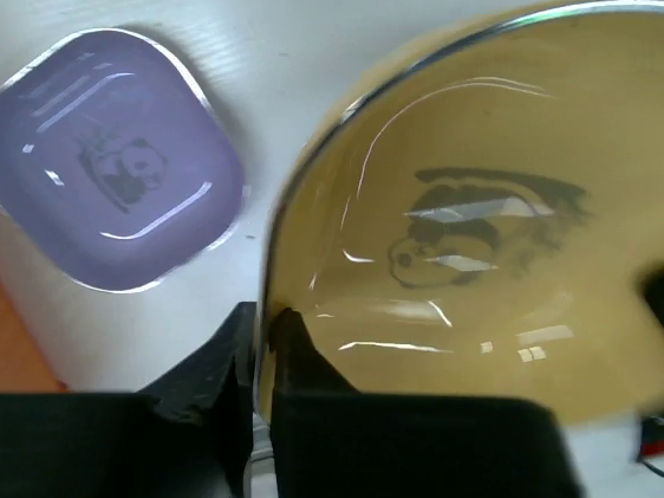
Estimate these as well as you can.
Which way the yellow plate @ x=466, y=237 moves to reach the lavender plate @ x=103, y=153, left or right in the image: left.
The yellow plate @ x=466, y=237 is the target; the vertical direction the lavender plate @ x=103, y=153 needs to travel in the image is down.
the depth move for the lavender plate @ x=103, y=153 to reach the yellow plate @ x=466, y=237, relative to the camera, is closer
